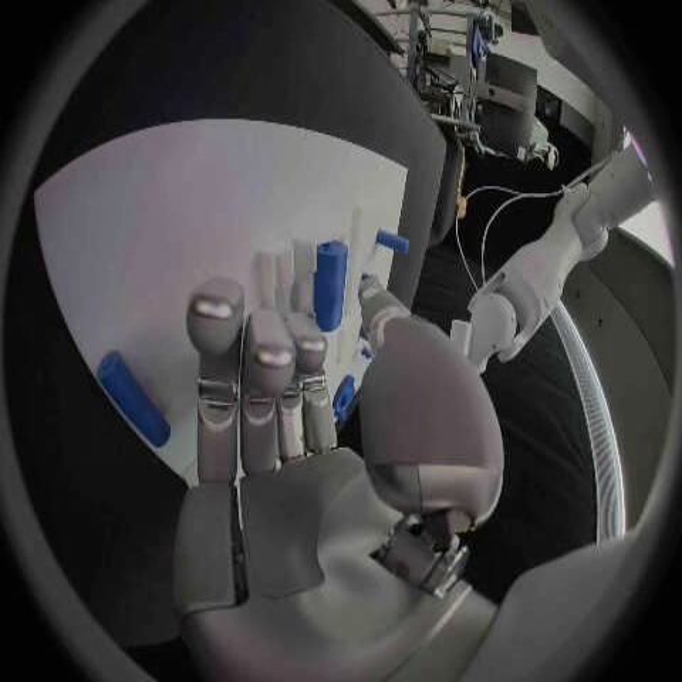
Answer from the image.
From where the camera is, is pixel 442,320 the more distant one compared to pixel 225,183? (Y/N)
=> Y
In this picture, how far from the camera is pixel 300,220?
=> Around 128 mm
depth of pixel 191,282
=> Around 81 mm
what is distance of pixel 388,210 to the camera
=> Around 243 mm
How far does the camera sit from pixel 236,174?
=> Around 78 mm
